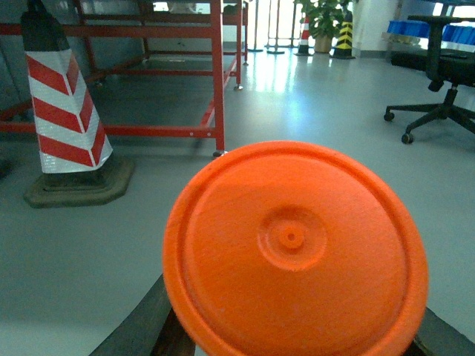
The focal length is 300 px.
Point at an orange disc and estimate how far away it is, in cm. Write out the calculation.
Pixel: (294, 256)
Opposite edges: (163, 248), (423, 248)
Size in the image = 423 - 163 = 260 px
Actual size ~ 5.4 cm
Distance = focal length * actual size / size in the image = 300 * 5.4 / 260 = 6.2 cm
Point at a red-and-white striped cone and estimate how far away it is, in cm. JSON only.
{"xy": [75, 146], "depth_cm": 107.9}
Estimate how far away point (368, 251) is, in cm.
6.2
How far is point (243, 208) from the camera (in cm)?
6.3
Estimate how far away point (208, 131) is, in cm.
138.5
